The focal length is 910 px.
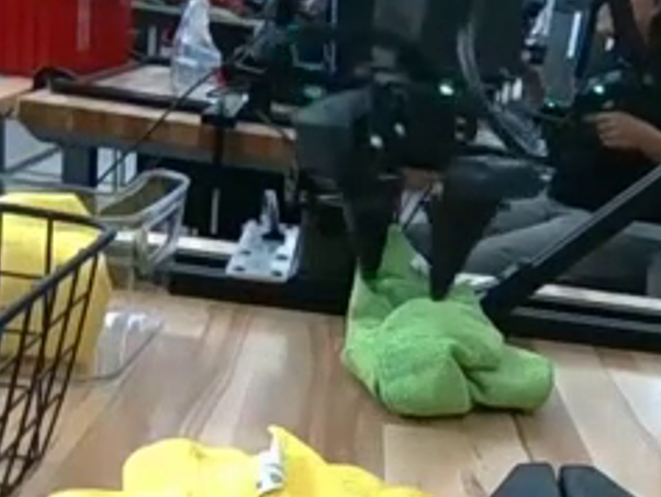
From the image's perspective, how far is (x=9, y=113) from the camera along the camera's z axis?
1.82 m

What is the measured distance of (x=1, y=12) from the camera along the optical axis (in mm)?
2056

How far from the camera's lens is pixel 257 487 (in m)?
0.35

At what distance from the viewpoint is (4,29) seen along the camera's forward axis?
6.776 feet

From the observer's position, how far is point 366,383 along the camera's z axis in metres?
0.60

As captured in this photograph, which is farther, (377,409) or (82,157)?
(82,157)

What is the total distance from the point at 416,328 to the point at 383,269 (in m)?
0.07

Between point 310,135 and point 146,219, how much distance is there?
0.409 ft

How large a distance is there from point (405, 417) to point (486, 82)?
0.709 feet

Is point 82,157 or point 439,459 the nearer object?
point 439,459

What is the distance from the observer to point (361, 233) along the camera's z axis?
0.62 metres

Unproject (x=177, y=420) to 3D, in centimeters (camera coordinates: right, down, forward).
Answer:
(-8.9, 10.3, 55.2)

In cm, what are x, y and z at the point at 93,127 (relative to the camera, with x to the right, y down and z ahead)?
(-42.5, -21.7, 180.4)

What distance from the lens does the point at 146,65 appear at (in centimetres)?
263.3

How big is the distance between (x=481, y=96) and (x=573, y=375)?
26.1 centimetres

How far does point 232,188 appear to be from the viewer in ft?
6.09

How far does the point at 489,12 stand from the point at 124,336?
1.033ft

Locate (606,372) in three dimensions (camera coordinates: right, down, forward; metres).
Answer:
(0.222, 0.099, 0.697)

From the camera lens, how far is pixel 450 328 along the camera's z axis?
58.5 cm

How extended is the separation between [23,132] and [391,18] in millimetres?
1529
